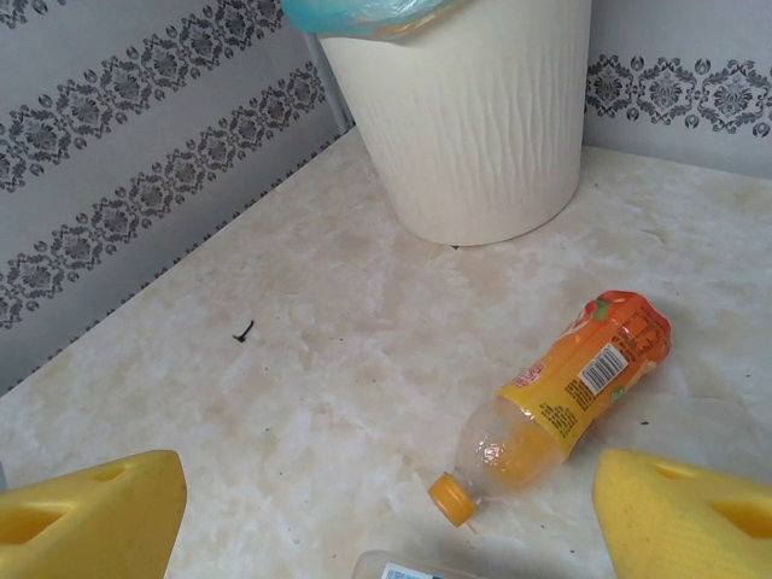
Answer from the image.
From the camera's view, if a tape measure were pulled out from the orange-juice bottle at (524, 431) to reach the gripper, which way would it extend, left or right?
left
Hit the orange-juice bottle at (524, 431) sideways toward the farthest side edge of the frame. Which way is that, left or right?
left
